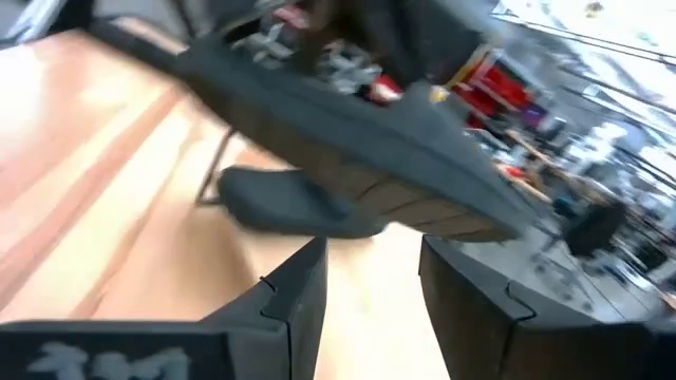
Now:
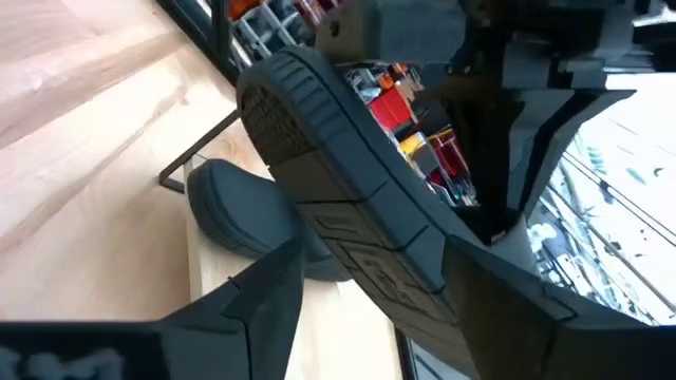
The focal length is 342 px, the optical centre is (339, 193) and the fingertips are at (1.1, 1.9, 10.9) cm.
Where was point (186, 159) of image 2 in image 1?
[209, 177]
